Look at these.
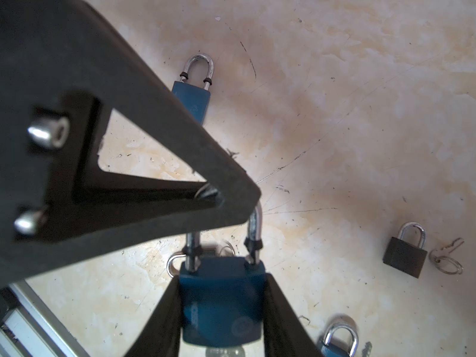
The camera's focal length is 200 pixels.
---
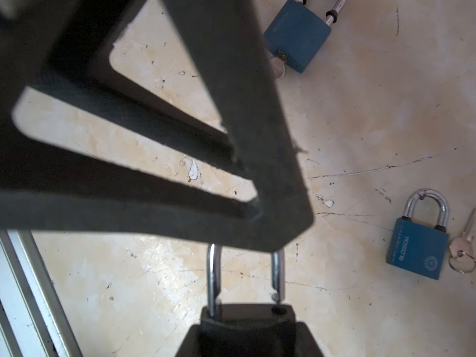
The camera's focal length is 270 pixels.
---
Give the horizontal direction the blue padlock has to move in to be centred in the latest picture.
left
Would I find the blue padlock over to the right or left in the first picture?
right
